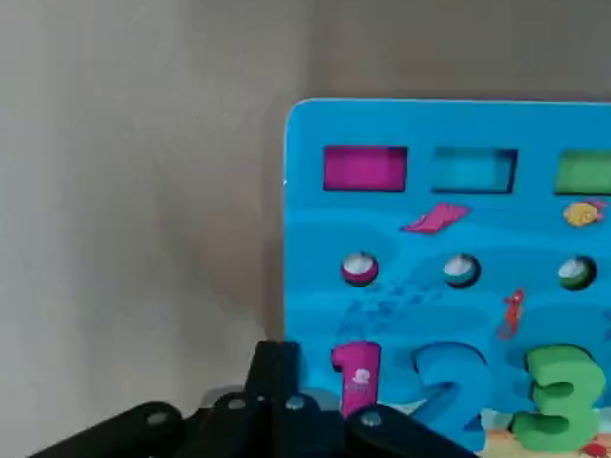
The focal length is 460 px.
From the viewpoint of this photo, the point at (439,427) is 16.1 centimetres away.
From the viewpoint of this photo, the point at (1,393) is 17.3 centimetres away.
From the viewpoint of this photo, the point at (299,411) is 10.6 centimetres away.
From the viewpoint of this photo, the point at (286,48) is 13.3 centimetres away.
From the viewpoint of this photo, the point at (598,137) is 13.4 centimetres away.
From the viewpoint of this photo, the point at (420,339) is 15.7 centimetres away.
